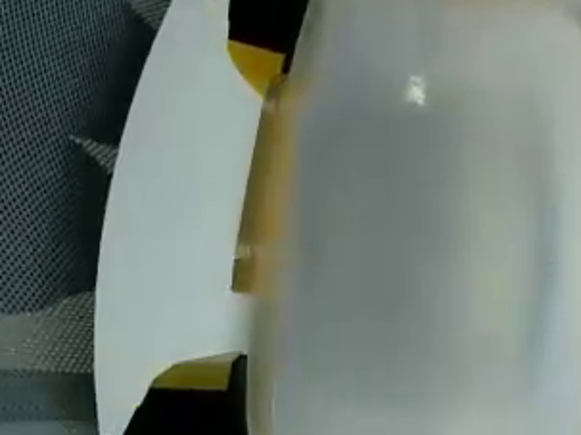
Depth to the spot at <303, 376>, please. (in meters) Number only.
0.177
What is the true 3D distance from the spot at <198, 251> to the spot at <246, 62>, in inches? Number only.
3.8
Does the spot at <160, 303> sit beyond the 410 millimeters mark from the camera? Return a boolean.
false
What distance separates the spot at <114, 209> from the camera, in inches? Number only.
8.2
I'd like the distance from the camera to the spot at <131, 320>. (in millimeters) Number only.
193
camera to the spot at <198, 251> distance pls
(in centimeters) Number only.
19.1
